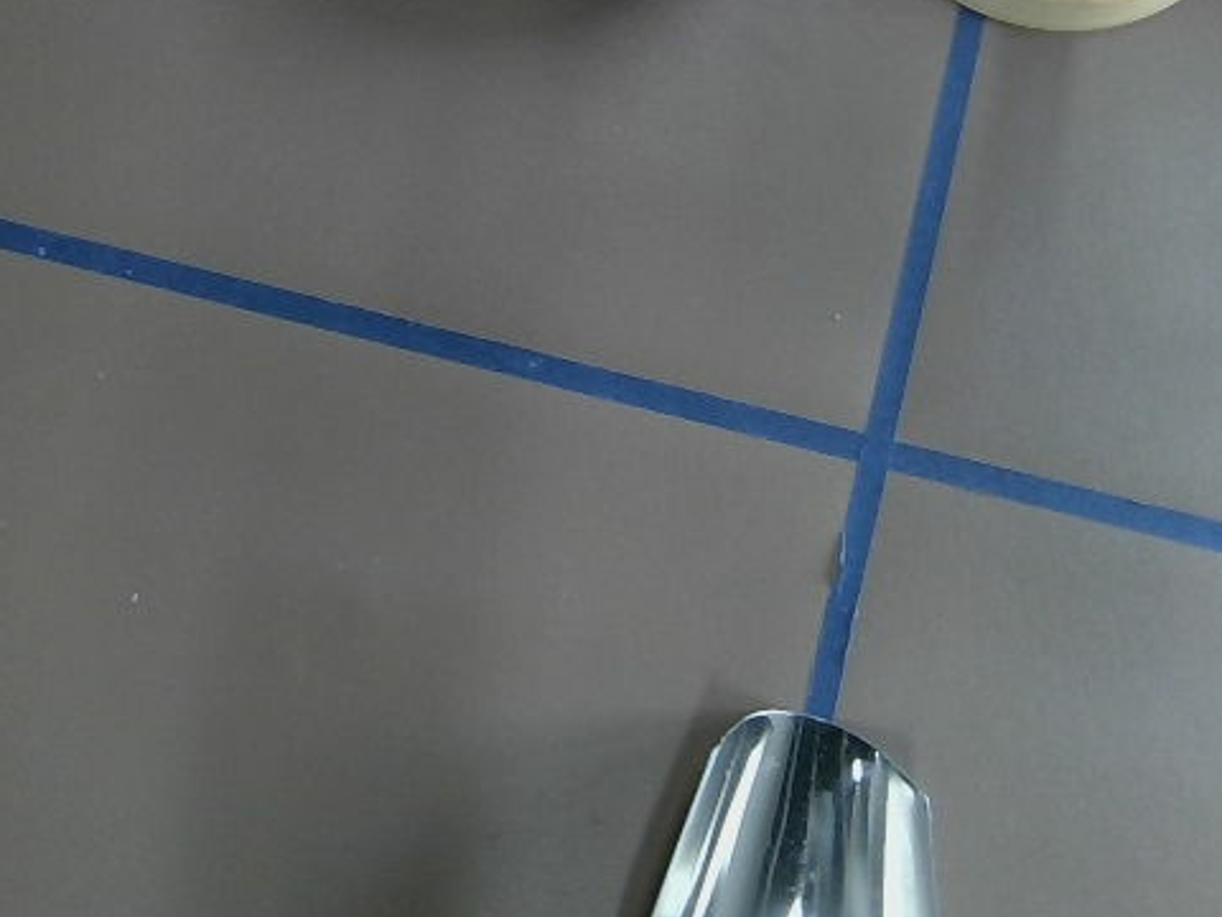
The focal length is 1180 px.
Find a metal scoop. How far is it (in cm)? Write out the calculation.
Pixel: (798, 880)
Endpoints: (678, 845), (927, 845)
Size in the image = 927 - 678 = 249 px
Real size ~ 8.1 cm
Depth = focal length * real size / size in the image = 1180 * 8.1 / 249 = 38.4 cm
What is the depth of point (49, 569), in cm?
38.6
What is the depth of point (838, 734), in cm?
37.9
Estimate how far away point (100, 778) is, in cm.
37.9
